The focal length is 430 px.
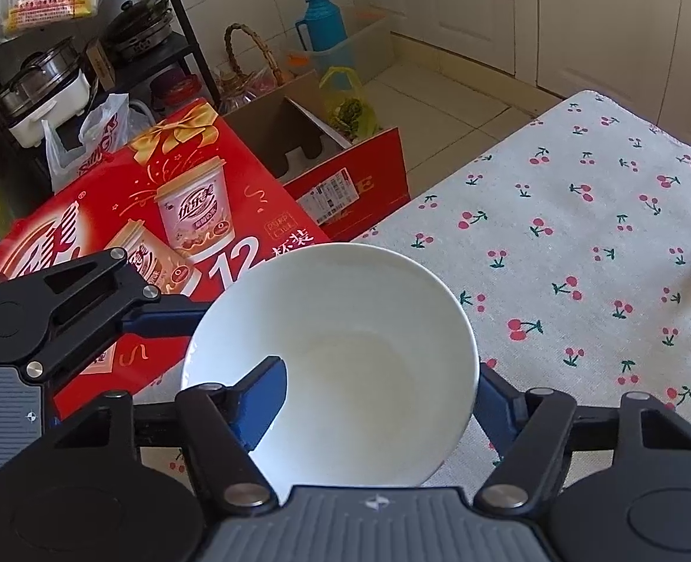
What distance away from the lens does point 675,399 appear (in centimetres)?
16.0

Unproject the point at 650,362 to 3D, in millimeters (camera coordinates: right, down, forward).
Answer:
(148, 41, 175)

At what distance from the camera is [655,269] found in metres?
0.201

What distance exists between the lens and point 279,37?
4.692 feet

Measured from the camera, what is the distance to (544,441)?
0.237 feet

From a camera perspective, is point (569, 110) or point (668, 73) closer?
point (569, 110)

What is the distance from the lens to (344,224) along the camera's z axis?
0.741 metres

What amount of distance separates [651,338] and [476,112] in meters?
1.215

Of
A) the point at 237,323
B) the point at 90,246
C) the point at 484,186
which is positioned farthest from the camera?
the point at 90,246

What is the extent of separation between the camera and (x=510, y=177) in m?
0.263

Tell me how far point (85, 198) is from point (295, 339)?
0.384m

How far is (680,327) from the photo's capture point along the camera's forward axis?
7.04 inches

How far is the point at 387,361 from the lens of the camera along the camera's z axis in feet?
0.551

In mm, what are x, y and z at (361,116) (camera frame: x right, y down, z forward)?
(42, -463, 1177)

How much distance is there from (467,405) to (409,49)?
1579 mm

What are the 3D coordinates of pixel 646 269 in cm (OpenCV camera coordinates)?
(16.6, -0.5, 20.2)

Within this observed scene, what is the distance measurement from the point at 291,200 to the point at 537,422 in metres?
0.282

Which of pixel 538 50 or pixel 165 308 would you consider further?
pixel 538 50

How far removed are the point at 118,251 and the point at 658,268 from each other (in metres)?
0.282

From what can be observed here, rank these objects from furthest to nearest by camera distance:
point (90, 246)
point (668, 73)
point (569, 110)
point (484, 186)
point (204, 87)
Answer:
point (204, 87), point (668, 73), point (90, 246), point (569, 110), point (484, 186)

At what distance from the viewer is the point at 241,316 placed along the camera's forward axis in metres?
0.166

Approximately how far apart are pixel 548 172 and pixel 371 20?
4.784 ft

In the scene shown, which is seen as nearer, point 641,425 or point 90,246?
point 641,425
